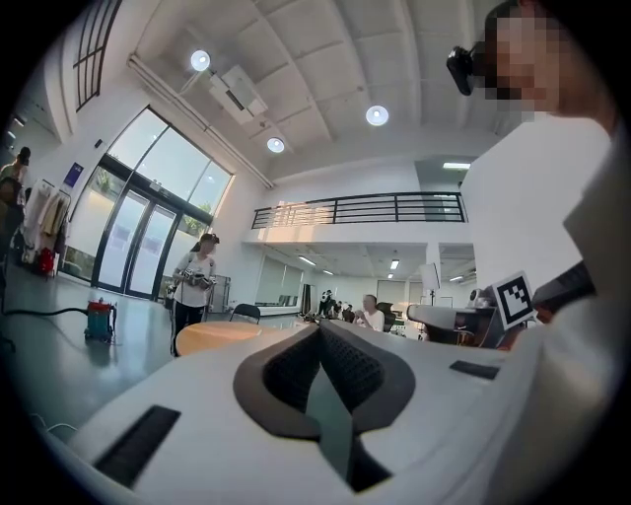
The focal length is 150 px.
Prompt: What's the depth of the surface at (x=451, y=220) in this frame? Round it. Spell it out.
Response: two hundred forty-one centimetres

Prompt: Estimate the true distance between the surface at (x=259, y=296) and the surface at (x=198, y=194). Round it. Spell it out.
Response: four hundred six centimetres

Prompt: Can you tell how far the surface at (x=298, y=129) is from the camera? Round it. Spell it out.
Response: three hundred ninety-eight centimetres

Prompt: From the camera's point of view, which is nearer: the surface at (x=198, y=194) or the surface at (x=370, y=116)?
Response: the surface at (x=370, y=116)

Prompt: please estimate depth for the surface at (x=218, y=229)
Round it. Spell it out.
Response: three hundred eighty-one centimetres

